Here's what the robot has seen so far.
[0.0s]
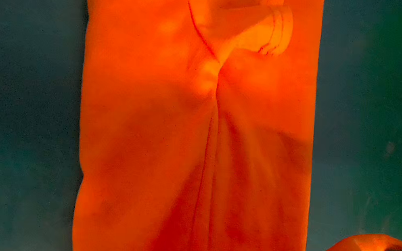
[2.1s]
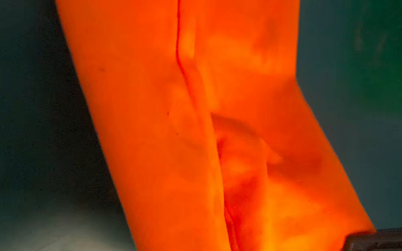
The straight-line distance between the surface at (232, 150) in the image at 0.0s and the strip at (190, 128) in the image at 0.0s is 43 mm.
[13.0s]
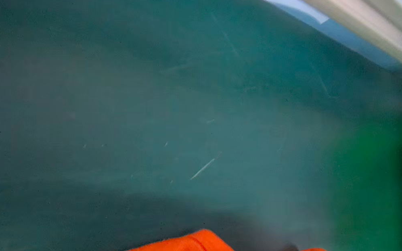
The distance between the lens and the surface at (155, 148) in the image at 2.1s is 122 mm.
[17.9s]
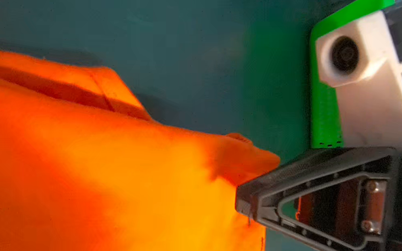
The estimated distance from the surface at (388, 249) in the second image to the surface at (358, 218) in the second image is 23 mm.
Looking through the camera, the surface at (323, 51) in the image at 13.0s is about 312 mm away.
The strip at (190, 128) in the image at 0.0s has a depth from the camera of 187 mm.
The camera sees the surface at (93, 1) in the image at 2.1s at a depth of 138 mm.
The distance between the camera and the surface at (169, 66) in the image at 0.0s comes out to 187 mm.
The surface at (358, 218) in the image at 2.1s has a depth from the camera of 181 mm.
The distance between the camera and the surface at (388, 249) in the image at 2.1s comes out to 172 mm.
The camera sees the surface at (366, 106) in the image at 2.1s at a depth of 353 mm.
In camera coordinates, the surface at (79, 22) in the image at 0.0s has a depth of 183 mm.
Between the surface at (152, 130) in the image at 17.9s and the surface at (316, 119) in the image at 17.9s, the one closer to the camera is the surface at (152, 130) in the image at 17.9s.
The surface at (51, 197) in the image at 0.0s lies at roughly 166 mm from the camera.
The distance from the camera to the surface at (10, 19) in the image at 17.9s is 112 mm.
